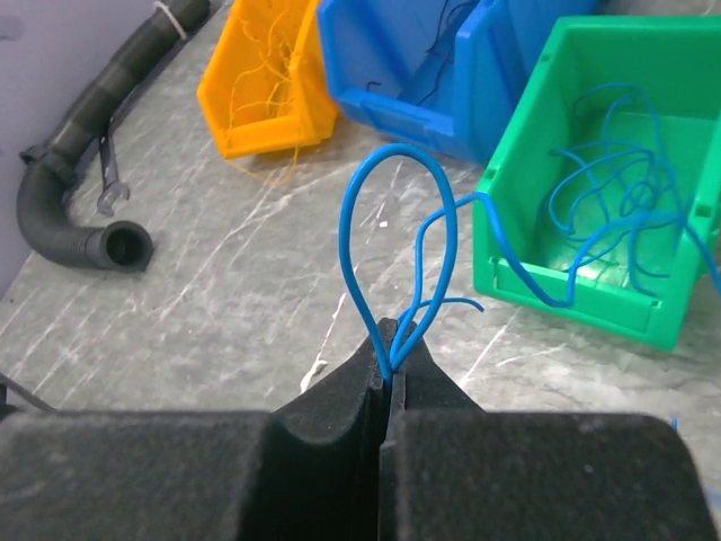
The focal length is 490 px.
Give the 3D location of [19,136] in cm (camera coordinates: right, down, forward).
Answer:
(-44.5, -17.6, 69.1)

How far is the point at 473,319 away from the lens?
1.089 ft

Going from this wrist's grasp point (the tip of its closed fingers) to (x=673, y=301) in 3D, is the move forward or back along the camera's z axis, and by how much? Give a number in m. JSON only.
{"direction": "forward", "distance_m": 0.076}

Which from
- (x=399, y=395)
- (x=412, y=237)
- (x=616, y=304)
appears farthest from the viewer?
(x=412, y=237)

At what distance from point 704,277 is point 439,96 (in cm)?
26.6

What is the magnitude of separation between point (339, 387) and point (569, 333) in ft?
0.807

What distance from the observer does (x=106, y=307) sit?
0.550 metres

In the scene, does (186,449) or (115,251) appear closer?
(186,449)

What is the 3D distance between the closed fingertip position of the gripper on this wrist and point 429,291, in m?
0.214

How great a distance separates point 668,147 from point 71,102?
758mm

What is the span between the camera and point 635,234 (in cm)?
29.6

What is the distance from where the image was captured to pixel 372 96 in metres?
0.396

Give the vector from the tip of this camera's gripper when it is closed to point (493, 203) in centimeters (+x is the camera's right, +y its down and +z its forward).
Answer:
(6.5, -5.6, 12.5)

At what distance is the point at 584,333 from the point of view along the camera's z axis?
0.955 feet

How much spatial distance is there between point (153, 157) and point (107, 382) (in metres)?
0.284

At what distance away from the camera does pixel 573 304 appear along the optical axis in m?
0.265

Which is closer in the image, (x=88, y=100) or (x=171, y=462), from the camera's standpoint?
(x=171, y=462)

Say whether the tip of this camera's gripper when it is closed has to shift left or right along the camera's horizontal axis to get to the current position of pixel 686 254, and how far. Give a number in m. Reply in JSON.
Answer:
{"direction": "right", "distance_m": 0.141}

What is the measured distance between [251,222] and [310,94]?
0.444 feet

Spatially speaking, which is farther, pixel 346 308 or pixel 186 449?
pixel 346 308

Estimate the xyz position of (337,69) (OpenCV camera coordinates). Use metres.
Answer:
(-0.018, -0.165, 0.405)

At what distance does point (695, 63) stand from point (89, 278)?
2.011 ft

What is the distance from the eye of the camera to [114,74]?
697mm

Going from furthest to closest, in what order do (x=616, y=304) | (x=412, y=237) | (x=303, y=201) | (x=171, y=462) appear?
(x=303, y=201)
(x=412, y=237)
(x=616, y=304)
(x=171, y=462)

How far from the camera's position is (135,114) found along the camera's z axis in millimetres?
708

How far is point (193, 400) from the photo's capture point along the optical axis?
432 mm

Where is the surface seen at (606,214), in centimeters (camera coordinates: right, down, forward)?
(16.4, -3.7, 30.9)
